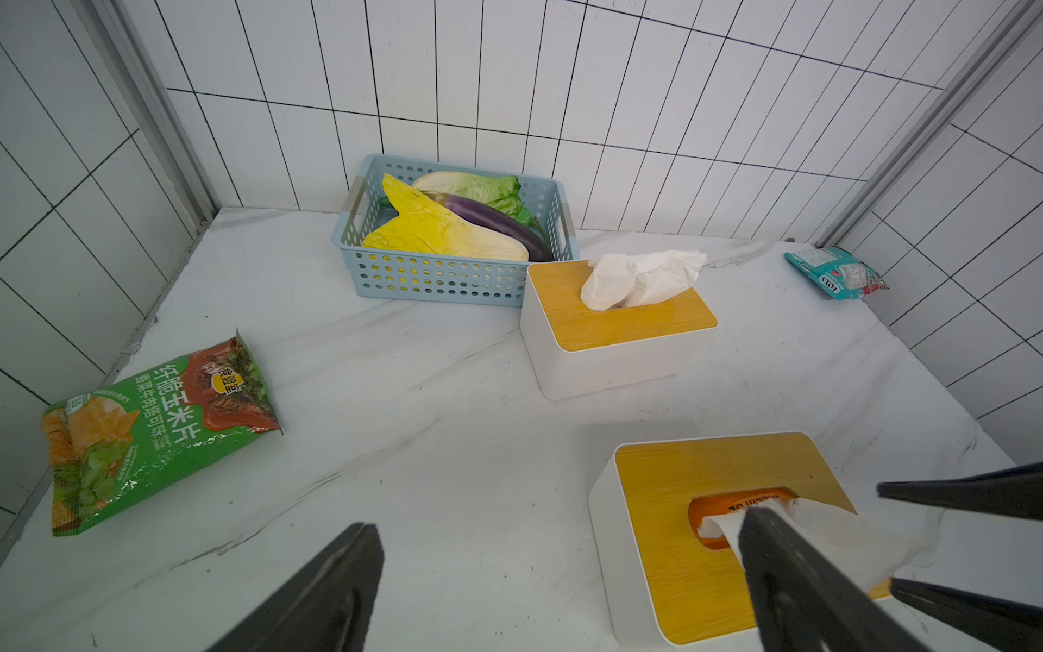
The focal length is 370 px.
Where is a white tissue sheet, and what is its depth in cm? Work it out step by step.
Position in the image: (628, 281)
Endpoints: (585, 282), (697, 277)
Apparent size = √((697 - 585)² + (282 - 277)²) = 112 px
Actual size ≈ 12.2 cm
Depth = focal length · actual size / apparent size = 370 · 12.2 / 112 = 40.3 cm
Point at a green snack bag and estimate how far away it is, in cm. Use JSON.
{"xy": [132, 436], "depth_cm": 29.4}
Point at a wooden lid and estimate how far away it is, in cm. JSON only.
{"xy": [584, 329], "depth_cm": 38.5}
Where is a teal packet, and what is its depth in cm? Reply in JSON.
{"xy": [838, 273], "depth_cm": 68.2}
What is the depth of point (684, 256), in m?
0.383
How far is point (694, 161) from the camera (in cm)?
65.4
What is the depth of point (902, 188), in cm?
69.4
